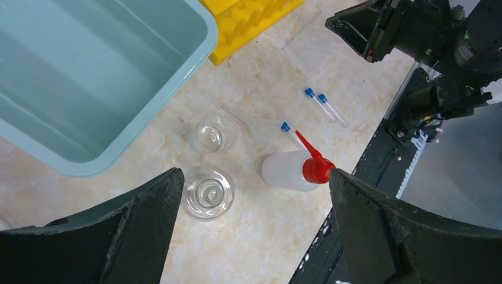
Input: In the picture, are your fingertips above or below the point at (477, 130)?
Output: below
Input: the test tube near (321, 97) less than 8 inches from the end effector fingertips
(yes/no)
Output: no
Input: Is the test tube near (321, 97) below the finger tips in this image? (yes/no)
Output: no
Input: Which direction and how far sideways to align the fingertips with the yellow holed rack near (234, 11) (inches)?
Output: 1.3 inches left
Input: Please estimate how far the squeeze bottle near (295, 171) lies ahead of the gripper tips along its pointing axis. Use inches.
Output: around 4.4 inches
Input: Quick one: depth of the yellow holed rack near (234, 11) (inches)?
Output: around 16.1 inches
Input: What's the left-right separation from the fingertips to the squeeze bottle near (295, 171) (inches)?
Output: 2.1 inches right
